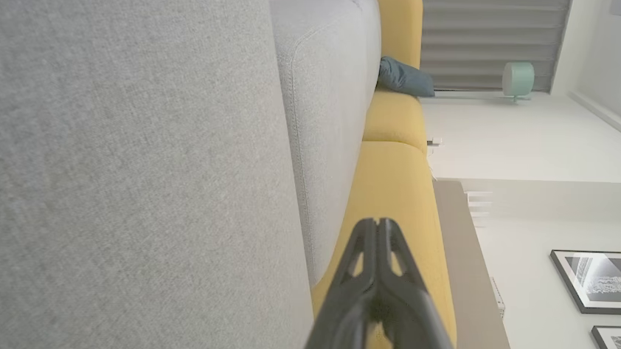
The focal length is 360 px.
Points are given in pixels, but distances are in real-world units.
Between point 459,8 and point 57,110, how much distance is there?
3.829 m

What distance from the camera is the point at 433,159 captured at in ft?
7.308

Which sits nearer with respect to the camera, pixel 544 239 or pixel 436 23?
pixel 544 239

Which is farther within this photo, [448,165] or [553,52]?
[553,52]

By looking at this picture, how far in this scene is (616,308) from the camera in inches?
51.99

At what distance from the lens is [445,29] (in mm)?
3423

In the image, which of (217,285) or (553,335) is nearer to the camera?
(217,285)

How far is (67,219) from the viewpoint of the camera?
0.509 ft

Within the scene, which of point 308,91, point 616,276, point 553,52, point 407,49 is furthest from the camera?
point 553,52

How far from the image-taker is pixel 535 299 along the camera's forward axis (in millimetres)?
1472

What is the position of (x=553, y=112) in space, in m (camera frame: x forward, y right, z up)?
(2.922, 2.151, 0.568)

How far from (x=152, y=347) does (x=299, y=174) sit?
49.0 cm

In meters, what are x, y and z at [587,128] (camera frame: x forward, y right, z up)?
(2.563, 2.203, 0.389)

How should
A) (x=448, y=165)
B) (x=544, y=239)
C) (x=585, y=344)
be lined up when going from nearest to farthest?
1. (x=585, y=344)
2. (x=544, y=239)
3. (x=448, y=165)

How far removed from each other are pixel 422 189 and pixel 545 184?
1.079m

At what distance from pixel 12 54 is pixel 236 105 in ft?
0.528

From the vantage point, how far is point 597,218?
1.914 metres

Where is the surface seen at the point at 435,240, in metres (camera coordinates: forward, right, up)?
(1.078, 0.390, -0.205)

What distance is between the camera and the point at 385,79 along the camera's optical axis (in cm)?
244.7

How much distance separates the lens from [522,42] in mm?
3291

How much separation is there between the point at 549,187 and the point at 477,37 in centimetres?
206.2

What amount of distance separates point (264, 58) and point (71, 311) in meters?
0.276

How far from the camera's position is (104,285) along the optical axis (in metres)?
0.171
